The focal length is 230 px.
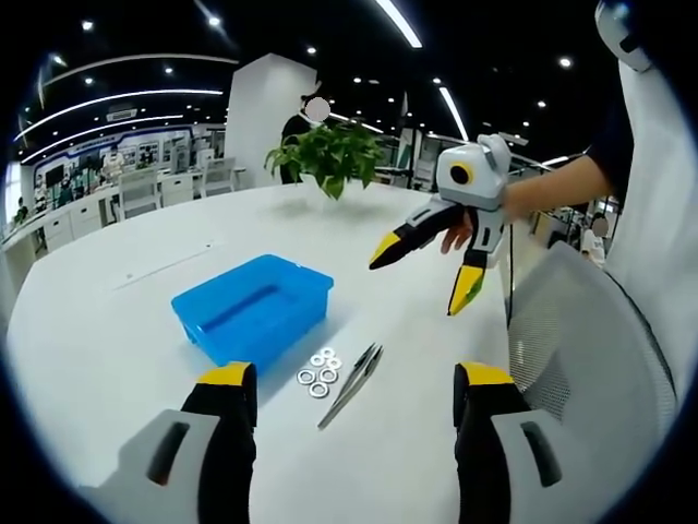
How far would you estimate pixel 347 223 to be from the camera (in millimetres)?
693

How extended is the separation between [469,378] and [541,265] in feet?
1.26

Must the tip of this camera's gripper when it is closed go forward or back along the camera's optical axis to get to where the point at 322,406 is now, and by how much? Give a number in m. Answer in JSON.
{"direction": "forward", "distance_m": 0.062}

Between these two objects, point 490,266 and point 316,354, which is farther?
point 316,354

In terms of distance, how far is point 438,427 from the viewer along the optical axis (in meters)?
0.16

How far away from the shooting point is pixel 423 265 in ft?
1.56

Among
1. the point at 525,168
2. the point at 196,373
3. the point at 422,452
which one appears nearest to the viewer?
the point at 422,452

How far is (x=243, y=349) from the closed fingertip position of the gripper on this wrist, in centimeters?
10.8

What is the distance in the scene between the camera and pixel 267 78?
229.4 cm

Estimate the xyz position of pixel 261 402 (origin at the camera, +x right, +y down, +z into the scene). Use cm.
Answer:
(-8.4, 12.6, 16.9)

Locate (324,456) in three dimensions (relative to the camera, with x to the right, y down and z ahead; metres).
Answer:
(-0.023, 0.152, 0.132)

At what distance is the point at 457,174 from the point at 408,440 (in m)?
0.26

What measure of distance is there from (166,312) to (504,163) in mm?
459

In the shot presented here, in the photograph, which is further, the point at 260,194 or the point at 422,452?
the point at 260,194

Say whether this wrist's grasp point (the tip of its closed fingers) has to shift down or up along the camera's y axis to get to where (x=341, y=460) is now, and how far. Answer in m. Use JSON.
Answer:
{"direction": "down", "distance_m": 0.096}

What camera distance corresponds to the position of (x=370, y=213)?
0.85 m

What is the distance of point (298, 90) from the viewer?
282.2cm

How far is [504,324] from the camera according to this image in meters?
0.31

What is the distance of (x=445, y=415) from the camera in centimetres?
17.3

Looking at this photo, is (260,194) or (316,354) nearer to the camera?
(316,354)

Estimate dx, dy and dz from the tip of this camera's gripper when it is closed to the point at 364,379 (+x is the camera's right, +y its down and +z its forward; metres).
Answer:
(0.008, 0.060, 0.097)

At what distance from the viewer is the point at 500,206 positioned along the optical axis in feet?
0.72

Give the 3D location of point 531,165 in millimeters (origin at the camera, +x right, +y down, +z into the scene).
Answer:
(4511, -2463, 4138)

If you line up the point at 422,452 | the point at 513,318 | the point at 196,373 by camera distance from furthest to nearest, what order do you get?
the point at 513,318 → the point at 196,373 → the point at 422,452

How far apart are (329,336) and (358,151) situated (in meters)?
0.61

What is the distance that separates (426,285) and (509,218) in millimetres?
197

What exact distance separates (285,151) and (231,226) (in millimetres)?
323
